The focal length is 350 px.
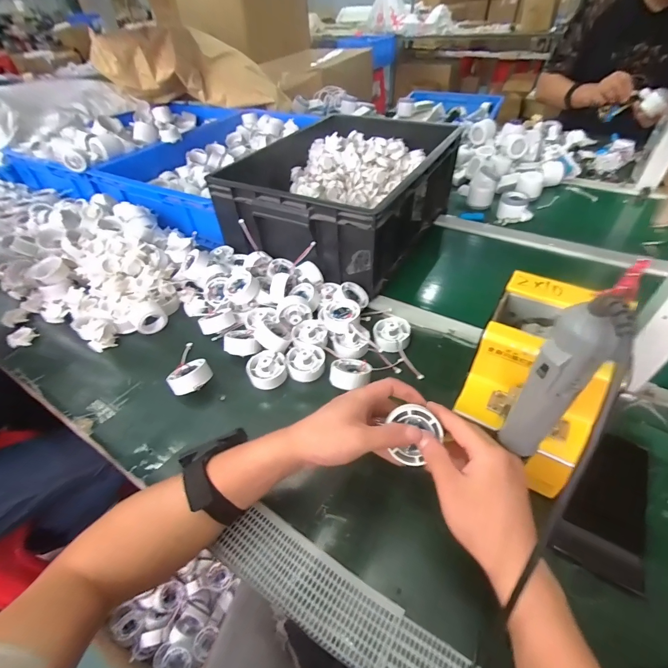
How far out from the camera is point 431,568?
1.167 feet

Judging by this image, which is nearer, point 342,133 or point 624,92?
point 342,133

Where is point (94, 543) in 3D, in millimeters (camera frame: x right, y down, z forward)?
(-212, 185, 310)

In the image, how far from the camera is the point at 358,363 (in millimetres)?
495

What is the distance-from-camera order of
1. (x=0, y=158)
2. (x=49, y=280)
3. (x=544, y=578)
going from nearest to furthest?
(x=544, y=578) < (x=49, y=280) < (x=0, y=158)

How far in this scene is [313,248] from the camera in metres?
0.600

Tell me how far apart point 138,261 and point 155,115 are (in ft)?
2.602

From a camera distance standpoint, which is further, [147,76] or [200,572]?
[147,76]

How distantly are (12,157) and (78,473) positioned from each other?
3.186ft

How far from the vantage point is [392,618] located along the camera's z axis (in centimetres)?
30.8

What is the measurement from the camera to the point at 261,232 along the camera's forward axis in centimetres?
64.1

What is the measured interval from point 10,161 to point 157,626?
128.5 cm

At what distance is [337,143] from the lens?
798 millimetres

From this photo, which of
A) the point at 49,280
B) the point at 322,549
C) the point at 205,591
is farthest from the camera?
the point at 205,591

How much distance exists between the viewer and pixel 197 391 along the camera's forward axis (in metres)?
0.506

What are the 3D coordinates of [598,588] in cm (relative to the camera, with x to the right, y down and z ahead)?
(24.5, 23.6, 32.4)

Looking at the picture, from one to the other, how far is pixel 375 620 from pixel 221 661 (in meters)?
0.232

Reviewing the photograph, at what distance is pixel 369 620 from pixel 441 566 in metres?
0.093

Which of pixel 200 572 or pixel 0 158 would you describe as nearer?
pixel 200 572

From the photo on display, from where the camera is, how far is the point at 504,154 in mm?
940

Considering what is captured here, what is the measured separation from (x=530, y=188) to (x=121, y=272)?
0.926m

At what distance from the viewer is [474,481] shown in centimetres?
28.8

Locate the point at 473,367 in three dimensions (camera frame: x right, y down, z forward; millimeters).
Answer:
(154, 38, 387)
